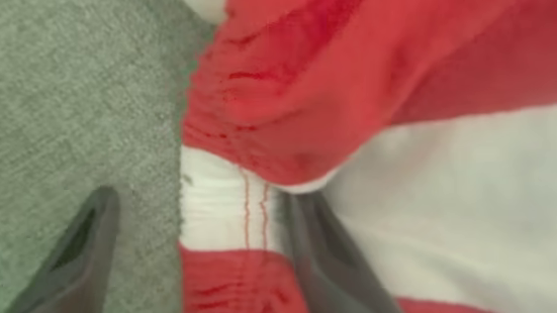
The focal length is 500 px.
Q1. How far away does the spot at pixel 220,180 sit from the point where this was shot (cm)? Roughly is fine. Tell me briefly.
A1. Around 10 cm.

Q2. what is distance of the spot at pixel 134,295 to the camera
Report lengths in cm. Roughly is fine. Tell me briefly.
A2. The spot at pixel 134,295 sits about 10 cm away.

Q3. how far apart the spot at pixel 134,295 and the spot at pixel 220,180
Report lengths in cm. Roughly is fine. Tell me briefly.
A3. I'd say 3 cm.

Q4. Let me know the depth of the spot at pixel 222,274. Report lengths in cm. Roughly is fine. Tell me briefly.
A4. About 10 cm.

Q5. Estimate how far from the lens the spot at pixel 153,85 is. Report lengths in cm. Roughly is fine. Tell me briefly.
A5. Around 10 cm.

Q6. How far from the spot at pixel 3,253 is the spot at pixel 165,173 (cm)? Roughly is fine. Tell me briefly.
A6. My estimate is 4 cm.

